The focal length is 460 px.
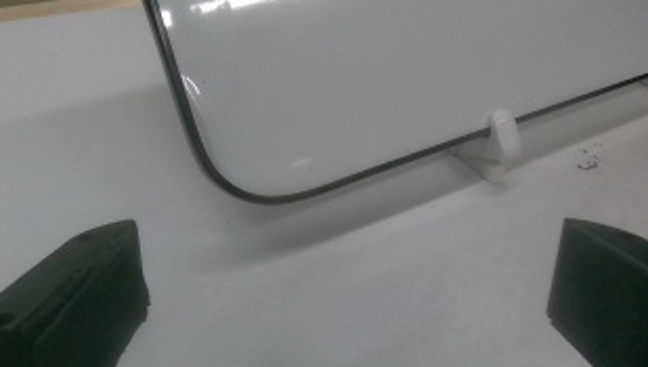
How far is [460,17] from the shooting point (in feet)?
0.601

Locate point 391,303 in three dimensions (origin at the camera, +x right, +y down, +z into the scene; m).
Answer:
(0.024, 0.043, 0.162)

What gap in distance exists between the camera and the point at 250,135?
0.456ft

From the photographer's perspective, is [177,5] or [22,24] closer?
[177,5]

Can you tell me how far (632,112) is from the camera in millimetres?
273

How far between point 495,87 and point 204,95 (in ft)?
0.394

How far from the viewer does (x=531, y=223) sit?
199mm

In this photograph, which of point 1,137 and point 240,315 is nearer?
point 240,315

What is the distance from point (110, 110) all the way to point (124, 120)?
12 millimetres

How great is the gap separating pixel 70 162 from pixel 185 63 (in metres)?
0.103

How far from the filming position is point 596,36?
0.754ft

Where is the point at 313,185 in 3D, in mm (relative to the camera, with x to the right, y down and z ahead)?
(-4, 1, 148)

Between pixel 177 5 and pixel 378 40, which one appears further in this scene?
pixel 378 40

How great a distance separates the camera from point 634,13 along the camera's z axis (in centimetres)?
24.7

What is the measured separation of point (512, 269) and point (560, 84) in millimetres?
91

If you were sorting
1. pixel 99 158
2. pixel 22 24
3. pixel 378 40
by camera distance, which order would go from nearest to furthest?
pixel 378 40
pixel 99 158
pixel 22 24

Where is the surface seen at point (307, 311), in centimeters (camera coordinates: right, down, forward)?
(-0.6, 4.5, 15.6)

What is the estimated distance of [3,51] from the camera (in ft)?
0.854

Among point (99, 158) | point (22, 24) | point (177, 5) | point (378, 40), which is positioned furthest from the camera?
point (22, 24)

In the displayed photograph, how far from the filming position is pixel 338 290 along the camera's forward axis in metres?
0.164

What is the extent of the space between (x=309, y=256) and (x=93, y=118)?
0.134 m

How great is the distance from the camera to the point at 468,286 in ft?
0.561
